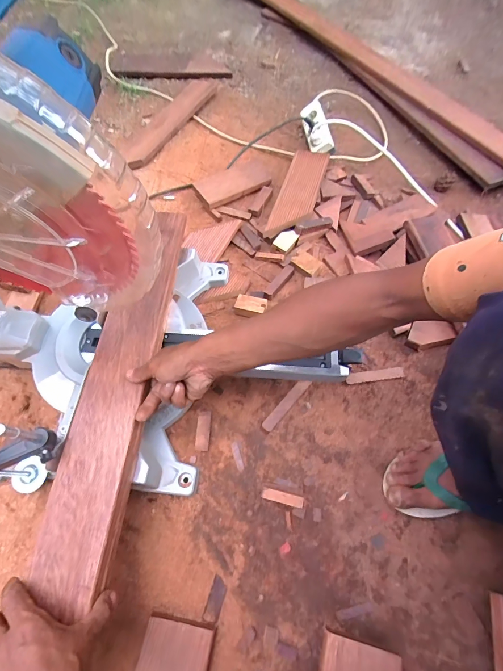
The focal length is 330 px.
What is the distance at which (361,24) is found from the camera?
4.005 ft

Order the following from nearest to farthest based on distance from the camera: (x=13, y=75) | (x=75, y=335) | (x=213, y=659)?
(x=13, y=75) → (x=213, y=659) → (x=75, y=335)

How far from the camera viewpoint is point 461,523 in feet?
1.636

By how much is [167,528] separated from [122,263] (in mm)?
401

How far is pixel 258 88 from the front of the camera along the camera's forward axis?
1082 mm

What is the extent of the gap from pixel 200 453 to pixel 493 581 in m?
0.459

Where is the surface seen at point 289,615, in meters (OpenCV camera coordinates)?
(0.053, 0.390, 0.460)

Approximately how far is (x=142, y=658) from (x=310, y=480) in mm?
310

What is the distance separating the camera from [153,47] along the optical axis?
48.16 inches

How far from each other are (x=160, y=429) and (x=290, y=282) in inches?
14.97

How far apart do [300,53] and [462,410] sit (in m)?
1.389

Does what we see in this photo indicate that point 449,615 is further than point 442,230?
No

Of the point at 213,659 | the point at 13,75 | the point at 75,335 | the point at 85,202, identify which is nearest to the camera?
the point at 13,75

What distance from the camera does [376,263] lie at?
2.287 ft

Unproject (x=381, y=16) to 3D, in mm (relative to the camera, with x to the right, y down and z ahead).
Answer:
(479, -1173, 1212)

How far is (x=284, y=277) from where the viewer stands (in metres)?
0.691

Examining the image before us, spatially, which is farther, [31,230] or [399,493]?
[399,493]

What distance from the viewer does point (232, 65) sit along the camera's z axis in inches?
44.64

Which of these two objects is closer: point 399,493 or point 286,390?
point 399,493

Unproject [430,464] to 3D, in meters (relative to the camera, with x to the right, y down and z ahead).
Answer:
(0.270, 0.195, 0.499)

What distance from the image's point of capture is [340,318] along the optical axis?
385 millimetres

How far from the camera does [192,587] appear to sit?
0.467 metres

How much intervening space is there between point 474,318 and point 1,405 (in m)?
0.682
